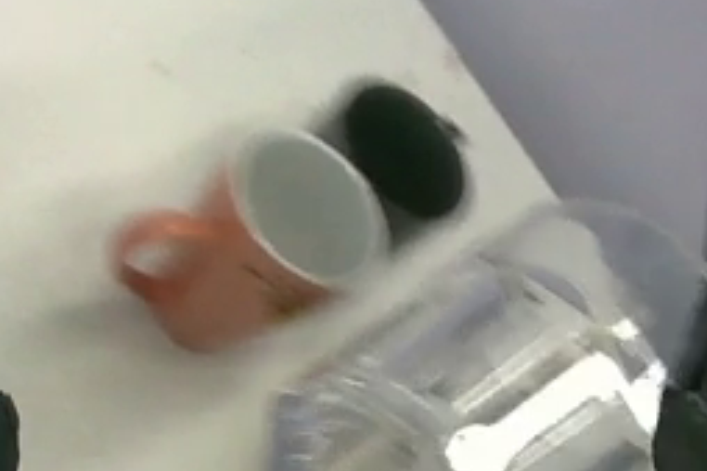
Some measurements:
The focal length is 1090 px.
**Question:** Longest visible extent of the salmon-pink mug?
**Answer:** 11.7 cm

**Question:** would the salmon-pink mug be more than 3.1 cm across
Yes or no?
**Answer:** yes

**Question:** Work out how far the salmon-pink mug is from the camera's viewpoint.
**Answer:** 46.0 cm

